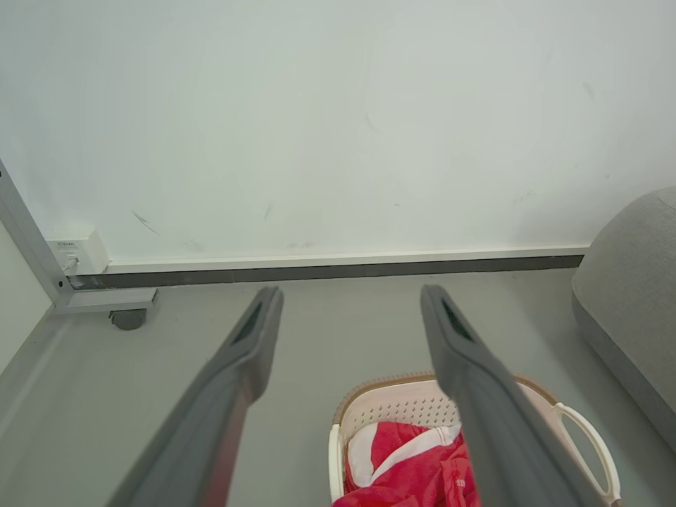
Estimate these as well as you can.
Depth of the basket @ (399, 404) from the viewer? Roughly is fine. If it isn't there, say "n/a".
Approx. 47 cm.

